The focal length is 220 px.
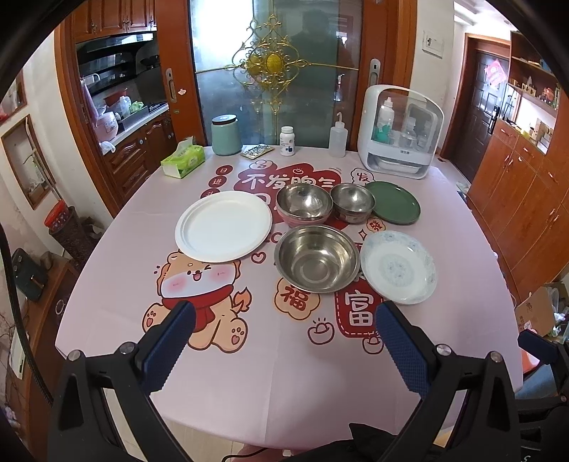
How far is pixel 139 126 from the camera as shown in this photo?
4.182 ft

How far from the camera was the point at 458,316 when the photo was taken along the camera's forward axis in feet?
1.07

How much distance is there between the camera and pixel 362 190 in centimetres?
50.6

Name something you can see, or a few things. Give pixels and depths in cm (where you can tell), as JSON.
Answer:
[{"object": "smaller steel bowl", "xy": [352, 202], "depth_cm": 50.5}, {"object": "large white round plate", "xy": [224, 226], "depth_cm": 50.0}, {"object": "pink printed tablecloth", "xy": [285, 373], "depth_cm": 29.2}, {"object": "large stainless steel bowl", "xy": [318, 263], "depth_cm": 42.9}, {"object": "mint green canister", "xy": [226, 135], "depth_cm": 68.8}, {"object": "clear cover", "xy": [400, 137]}]

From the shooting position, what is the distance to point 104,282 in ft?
1.27

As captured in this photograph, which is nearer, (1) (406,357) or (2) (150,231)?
(1) (406,357)

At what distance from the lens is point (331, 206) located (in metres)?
0.45

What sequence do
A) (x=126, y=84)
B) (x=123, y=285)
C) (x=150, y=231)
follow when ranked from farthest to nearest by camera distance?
(x=126, y=84) > (x=150, y=231) > (x=123, y=285)

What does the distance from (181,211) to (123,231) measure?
188 mm

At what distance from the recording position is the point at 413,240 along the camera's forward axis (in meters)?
0.43

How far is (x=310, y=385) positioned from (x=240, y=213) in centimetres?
40.8

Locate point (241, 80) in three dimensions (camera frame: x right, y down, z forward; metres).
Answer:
(-0.154, -0.599, 0.642)

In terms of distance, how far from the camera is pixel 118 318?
33.5 centimetres

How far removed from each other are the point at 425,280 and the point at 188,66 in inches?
39.35

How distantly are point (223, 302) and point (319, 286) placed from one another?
7.02 inches

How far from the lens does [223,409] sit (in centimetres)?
24.9

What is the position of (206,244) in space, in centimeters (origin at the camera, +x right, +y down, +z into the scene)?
(-17.0, 0.8, 46.2)
